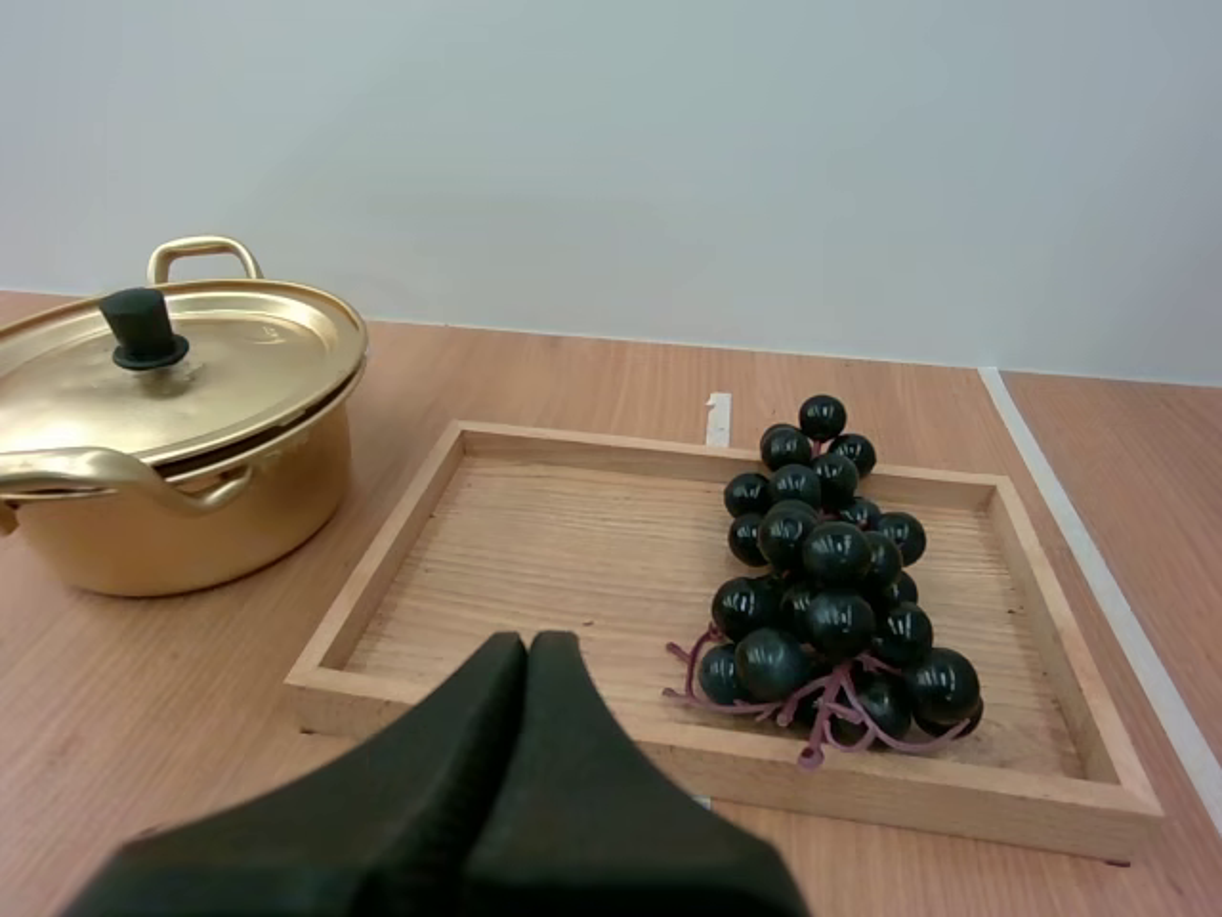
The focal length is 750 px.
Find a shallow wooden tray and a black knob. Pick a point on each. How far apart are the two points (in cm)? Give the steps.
Shallow wooden tray: pixel (524, 530), depth: about 32.3 cm
Black knob: pixel (138, 316), depth: about 28.7 cm
Difference across the image: about 17.0 cm
Depth difference = 32.3 - 28.7 = 3.6 cm
Total distance = sqrt(difference across the image^2 + depth difference^2) = sqrt(17.0^2 + 3.6^2) = 17.4 cm
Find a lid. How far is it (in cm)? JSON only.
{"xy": [159, 373], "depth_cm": 29.4}
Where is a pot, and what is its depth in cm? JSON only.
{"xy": [176, 419], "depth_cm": 27.1}
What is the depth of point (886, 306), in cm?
45.2
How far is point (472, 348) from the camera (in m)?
0.479
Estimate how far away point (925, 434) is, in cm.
40.4
